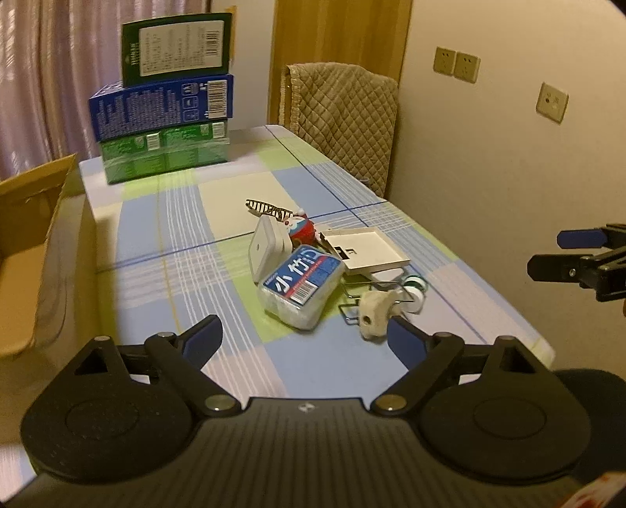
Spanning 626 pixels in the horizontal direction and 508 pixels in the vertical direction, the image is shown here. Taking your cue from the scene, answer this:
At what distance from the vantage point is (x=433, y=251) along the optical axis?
411 mm

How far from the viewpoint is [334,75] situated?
2.424 feet

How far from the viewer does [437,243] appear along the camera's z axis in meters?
0.428

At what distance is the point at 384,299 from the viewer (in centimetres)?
27.3

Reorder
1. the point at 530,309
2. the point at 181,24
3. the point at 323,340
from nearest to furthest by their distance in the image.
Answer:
the point at 323,340
the point at 181,24
the point at 530,309

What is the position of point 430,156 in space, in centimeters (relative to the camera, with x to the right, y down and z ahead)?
(43.1, -31.6, 91.7)

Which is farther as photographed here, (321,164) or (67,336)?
(321,164)

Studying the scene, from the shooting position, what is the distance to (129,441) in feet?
0.135

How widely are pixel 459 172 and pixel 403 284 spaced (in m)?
0.700

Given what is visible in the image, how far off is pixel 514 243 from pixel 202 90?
0.904 meters

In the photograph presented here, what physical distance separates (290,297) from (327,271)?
0.051 m

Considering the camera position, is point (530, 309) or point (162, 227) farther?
point (530, 309)

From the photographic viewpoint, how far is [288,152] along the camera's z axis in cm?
64.8

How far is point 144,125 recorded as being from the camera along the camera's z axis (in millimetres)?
450

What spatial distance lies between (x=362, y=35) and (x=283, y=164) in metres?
0.560

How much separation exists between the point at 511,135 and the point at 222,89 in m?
0.756

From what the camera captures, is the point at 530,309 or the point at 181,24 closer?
the point at 181,24

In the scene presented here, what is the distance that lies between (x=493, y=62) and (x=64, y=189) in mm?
997

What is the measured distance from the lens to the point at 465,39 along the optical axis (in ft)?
2.051

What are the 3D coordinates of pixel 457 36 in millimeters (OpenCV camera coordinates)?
(474, -660, 639)

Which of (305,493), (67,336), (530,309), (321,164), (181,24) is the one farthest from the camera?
(530,309)

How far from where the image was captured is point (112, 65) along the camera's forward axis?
97.6cm

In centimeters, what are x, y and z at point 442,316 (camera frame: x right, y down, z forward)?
(16.2, 8.3, 31.5)
